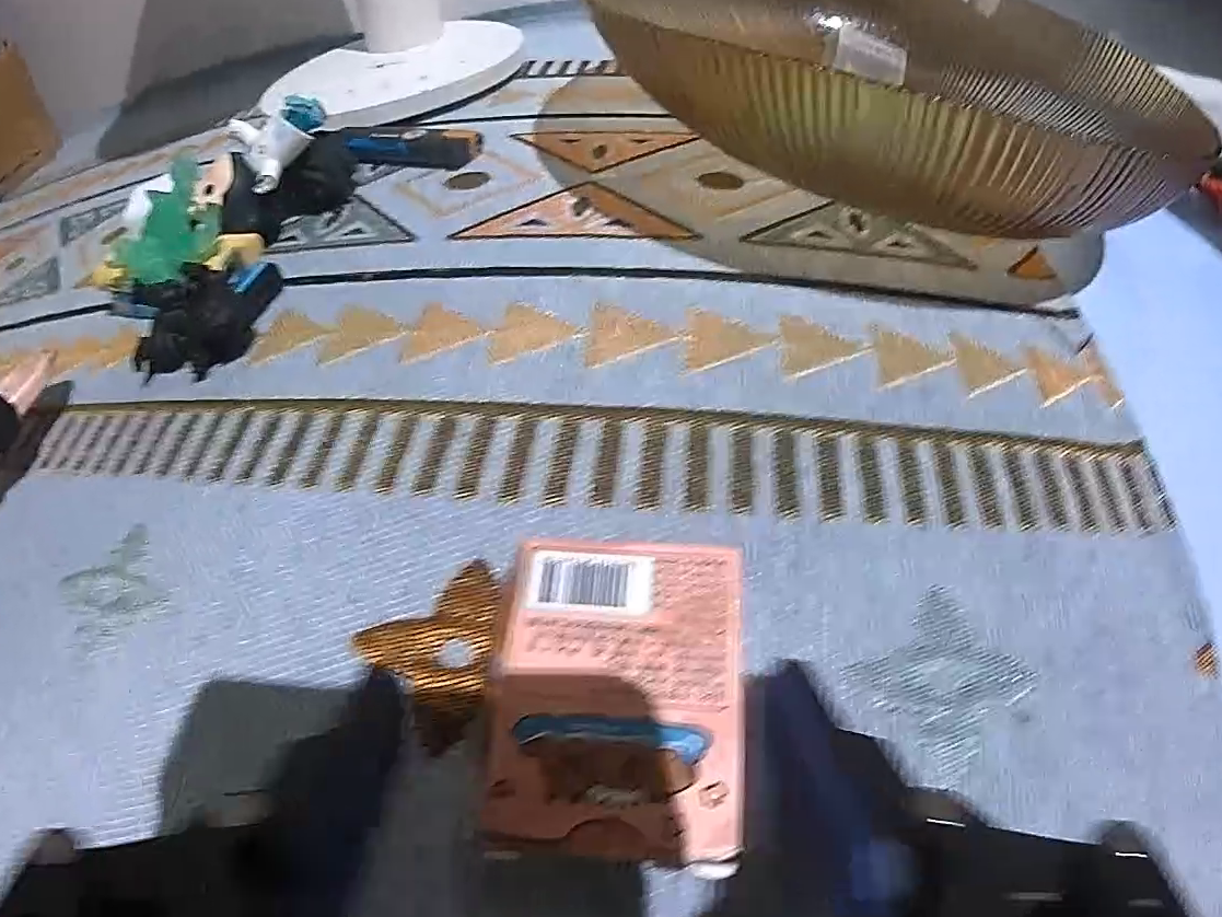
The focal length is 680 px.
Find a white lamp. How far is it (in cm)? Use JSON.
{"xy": [417, 62], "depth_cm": 30.8}
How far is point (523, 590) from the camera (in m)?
0.123
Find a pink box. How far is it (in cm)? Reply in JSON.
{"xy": [617, 694], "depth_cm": 11.1}
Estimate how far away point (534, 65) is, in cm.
32.5
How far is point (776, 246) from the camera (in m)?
0.206
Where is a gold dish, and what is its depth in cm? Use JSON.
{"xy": [988, 116], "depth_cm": 12.0}
